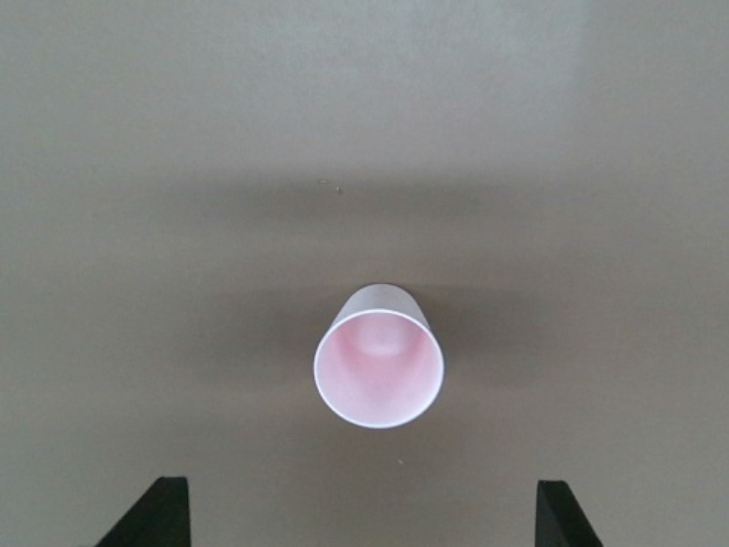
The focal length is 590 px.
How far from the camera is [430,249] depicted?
0.41 metres

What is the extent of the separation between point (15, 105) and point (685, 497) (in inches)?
22.25

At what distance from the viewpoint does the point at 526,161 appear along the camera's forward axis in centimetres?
38.6

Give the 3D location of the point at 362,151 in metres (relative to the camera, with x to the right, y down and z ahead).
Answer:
(-0.001, -0.081, 0.389)

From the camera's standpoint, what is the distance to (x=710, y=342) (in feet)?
1.37

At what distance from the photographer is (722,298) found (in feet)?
1.34

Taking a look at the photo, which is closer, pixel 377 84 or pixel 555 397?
pixel 377 84

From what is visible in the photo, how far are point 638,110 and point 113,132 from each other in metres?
0.34

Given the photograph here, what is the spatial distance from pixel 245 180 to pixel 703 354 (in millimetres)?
354

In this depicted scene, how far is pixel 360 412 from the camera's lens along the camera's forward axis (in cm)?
36.1

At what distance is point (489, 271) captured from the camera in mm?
409

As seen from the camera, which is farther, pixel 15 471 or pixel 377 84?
pixel 15 471

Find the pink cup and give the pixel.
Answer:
[380,374]

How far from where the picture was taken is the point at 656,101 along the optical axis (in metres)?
0.37

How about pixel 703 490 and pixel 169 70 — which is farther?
pixel 703 490

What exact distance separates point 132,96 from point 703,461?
495 millimetres

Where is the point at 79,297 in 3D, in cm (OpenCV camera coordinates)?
(-20.0, 1.6, 42.6)

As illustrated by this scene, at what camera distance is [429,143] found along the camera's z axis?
0.39 metres
